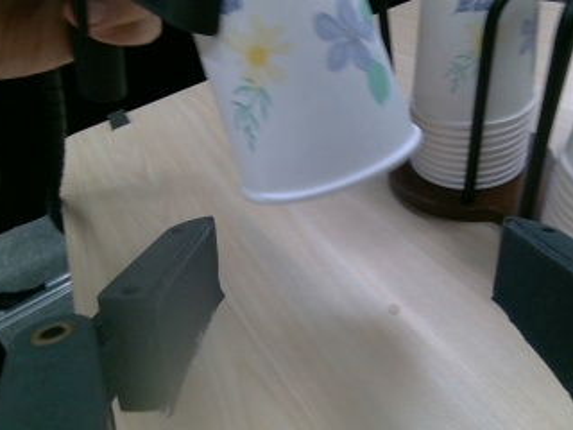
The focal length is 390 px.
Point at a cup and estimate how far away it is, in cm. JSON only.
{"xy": [312, 103], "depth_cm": 11.6}
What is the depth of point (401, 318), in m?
0.195
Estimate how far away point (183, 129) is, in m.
0.388
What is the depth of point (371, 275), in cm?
21.9
